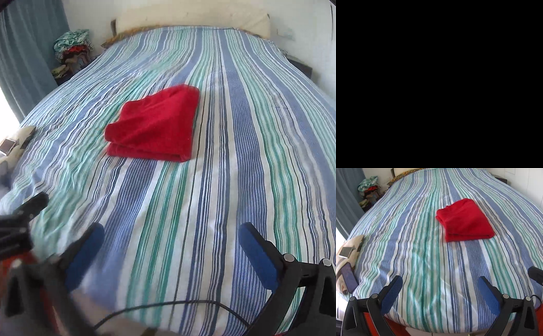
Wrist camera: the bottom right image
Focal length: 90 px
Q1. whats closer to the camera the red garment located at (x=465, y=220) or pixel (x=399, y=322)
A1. Pixel (x=399, y=322).

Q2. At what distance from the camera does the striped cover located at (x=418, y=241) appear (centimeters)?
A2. 32.9 centimeters.

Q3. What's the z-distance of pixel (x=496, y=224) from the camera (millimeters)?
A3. 308 millimeters.

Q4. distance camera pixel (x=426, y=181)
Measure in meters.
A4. 0.976 meters.

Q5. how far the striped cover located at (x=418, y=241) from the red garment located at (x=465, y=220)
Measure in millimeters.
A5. 186 millimeters.

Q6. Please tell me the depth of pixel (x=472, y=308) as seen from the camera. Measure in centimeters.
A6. 17.2 centimeters.

